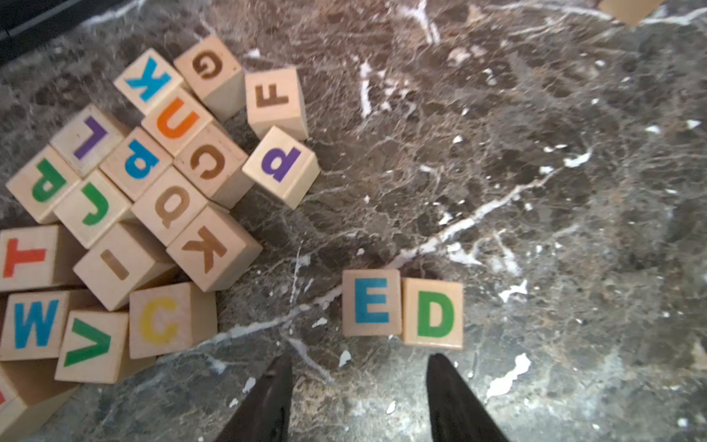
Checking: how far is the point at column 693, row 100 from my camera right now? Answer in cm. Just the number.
19.1

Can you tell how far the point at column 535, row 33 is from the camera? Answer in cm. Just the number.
19.9

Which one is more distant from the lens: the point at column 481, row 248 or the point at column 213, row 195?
point at column 481, row 248

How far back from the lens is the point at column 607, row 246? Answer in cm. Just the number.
17.5

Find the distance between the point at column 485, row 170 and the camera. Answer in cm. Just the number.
18.3

